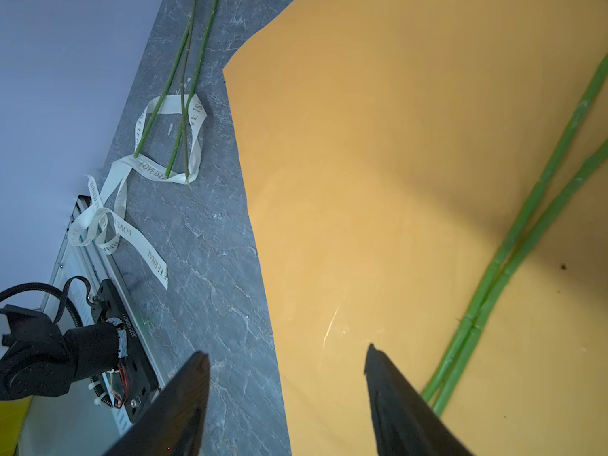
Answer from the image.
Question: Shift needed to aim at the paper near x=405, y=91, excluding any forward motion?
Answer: 91 mm right, 71 mm up.

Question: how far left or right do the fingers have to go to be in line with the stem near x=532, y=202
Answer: 141 mm right.

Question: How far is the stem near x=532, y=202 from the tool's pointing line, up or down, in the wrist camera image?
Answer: 22 mm up.

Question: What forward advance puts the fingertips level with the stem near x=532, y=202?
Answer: Approx. 77 mm.

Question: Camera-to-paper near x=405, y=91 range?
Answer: Approx. 204 mm.

